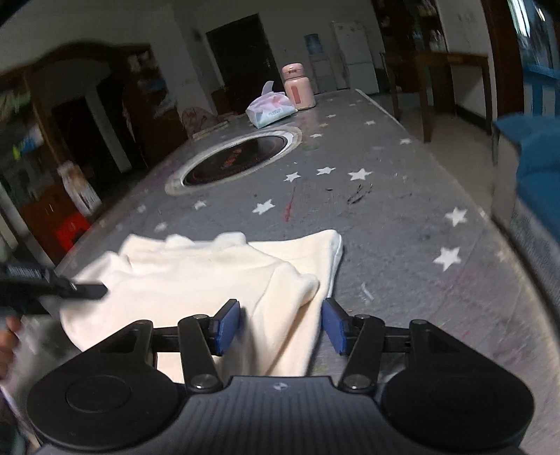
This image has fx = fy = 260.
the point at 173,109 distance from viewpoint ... 364.0 centimetres
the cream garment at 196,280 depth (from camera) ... 19.2 centimetres
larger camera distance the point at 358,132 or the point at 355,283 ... the point at 358,132
